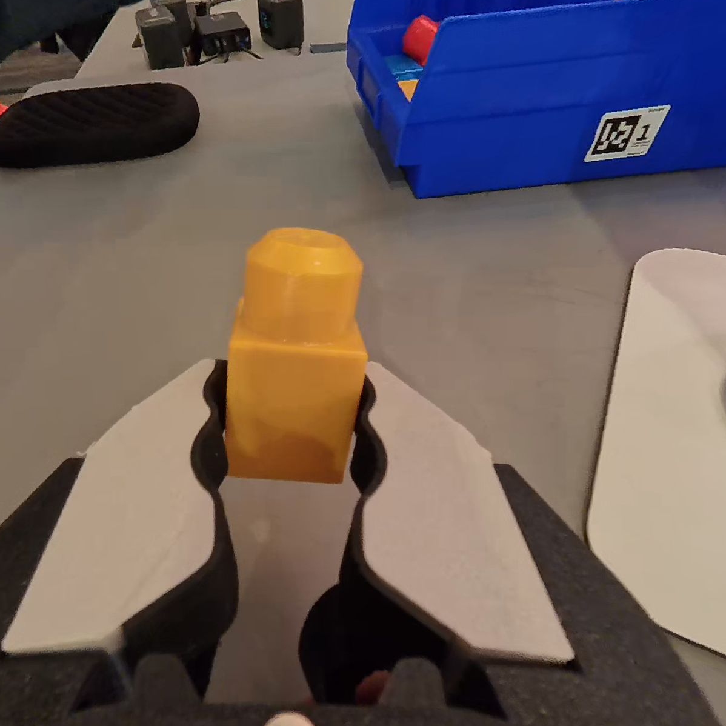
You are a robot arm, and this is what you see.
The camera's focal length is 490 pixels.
the white mat at <686, 488> distance from lens - 8.1 inches.
Distance (the grey table at <19, 331>, the white mat at <686, 488>) - 12.9 inches.
the yellow block at <293, 394> depth (from camera) - 4.4 inches.
